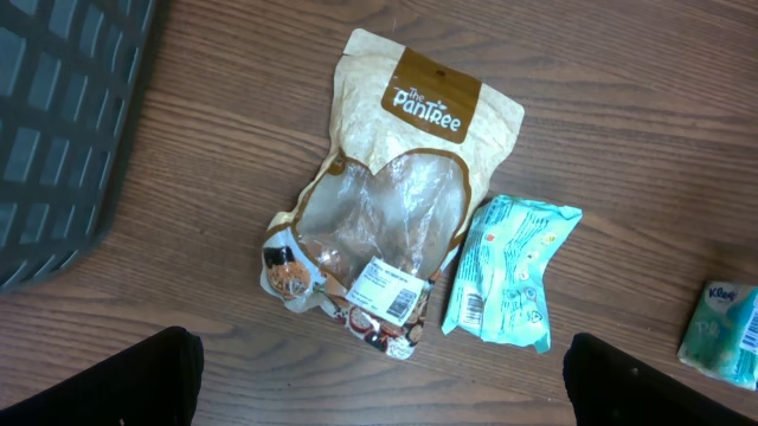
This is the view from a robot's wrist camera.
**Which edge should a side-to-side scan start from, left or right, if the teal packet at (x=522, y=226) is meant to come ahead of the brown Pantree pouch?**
Right

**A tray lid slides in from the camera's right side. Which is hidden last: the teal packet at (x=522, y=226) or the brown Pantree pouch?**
The brown Pantree pouch

